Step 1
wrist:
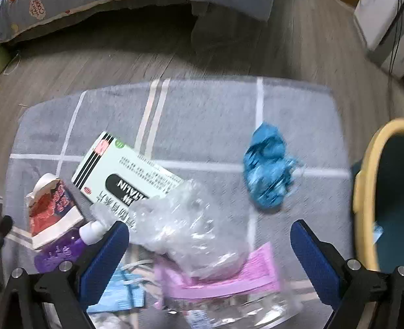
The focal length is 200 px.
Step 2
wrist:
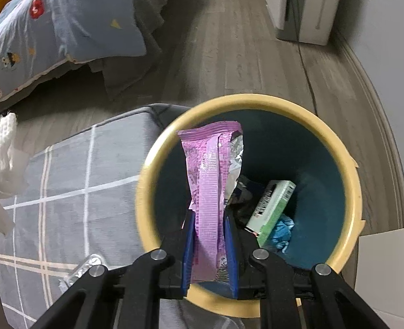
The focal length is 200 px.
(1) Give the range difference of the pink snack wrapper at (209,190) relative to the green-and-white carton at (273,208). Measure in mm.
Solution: -214 mm.
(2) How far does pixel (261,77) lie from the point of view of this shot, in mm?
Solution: 604 mm.
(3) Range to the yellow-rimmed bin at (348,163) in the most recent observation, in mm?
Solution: 191 mm.
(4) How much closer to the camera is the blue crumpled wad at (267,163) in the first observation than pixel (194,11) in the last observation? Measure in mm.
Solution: 694 mm.
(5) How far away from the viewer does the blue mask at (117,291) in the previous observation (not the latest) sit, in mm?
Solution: 158 mm.
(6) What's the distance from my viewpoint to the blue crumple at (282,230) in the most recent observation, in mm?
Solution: 322 mm.
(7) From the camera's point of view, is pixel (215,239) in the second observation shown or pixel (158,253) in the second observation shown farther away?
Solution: Pixel (215,239) in the second observation shown.
